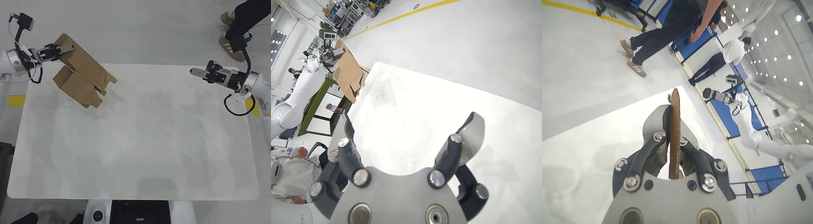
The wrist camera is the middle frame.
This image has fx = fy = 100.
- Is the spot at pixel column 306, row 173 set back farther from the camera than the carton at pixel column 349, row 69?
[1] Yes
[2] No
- 1
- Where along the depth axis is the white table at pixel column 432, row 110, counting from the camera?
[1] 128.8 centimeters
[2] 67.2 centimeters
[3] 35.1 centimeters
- 3
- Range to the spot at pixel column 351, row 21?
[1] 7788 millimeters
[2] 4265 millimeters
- 2
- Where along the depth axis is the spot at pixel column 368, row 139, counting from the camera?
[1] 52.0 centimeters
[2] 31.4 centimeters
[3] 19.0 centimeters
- 1
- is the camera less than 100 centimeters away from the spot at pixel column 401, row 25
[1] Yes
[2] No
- 2
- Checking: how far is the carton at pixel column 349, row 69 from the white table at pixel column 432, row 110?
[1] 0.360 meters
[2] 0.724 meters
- 1
